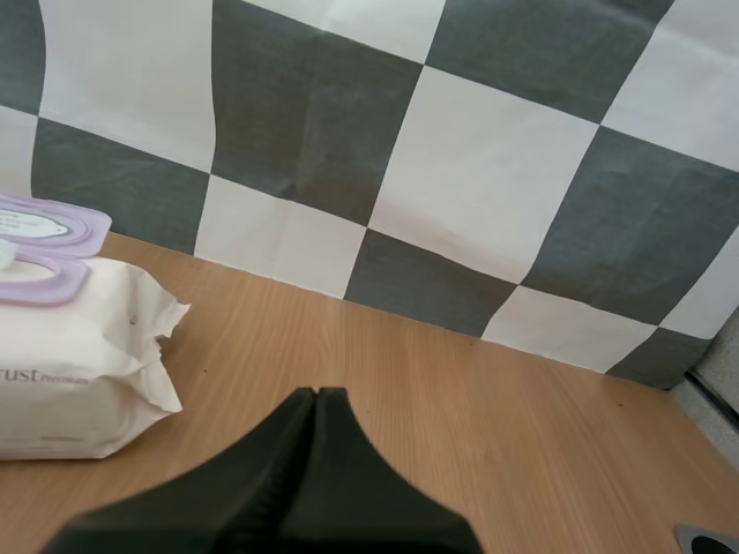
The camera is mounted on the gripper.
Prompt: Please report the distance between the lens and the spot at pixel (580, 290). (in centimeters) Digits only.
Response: 44

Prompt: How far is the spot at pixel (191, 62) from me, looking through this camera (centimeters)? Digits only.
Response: 35

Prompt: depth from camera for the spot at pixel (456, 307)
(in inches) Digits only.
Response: 18

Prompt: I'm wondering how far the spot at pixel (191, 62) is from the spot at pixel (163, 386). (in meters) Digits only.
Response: 0.26

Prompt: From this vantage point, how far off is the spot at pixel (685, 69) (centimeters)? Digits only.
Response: 35

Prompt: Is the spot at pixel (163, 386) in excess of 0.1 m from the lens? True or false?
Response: True.

